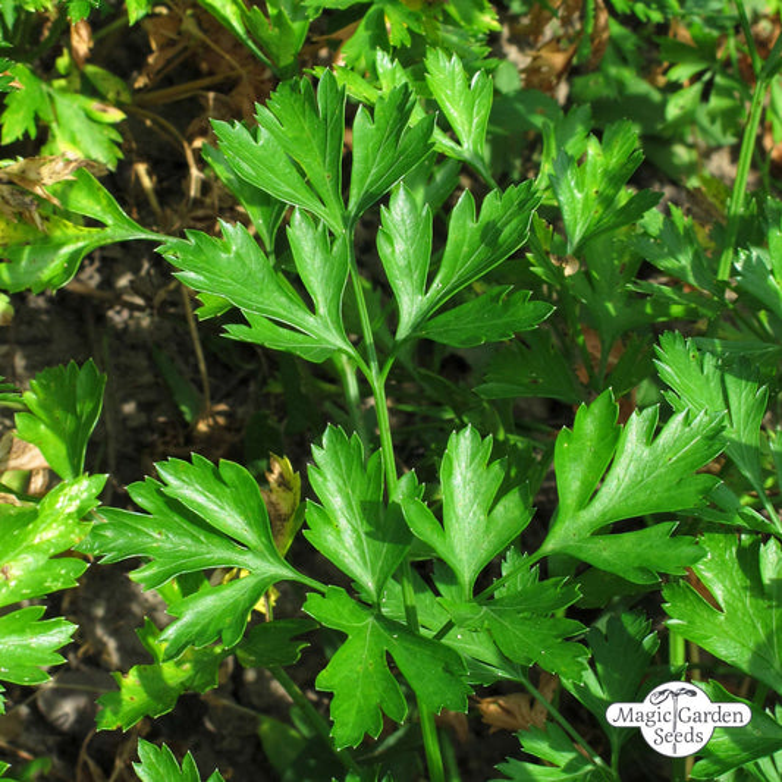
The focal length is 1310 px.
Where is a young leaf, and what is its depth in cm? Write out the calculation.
Location: (197, 543)
Edge pixels: (150, 479), (247, 619)
Apparent size = √((247 − 150)² + (619 − 479)²) = 170 px
True size ≈ 4.2 cm
Depth = focal length × true size ÷ apparent size = 1310 × 4.2 ÷ 170 = 32.4 cm
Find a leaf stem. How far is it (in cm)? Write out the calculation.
Location: (741, 179)
Edge pixels: (722, 279), (762, 79)
Apparent size = √((762 − 722)² + (279 − 79)²) = 204 px
True size ≈ 6.0 cm
Depth = focal length × true size ÷ apparent size = 1310 × 6.0 ÷ 204 = 38.5 cm
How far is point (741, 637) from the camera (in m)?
0.333
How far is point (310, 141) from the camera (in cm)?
34.7
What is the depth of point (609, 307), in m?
0.396
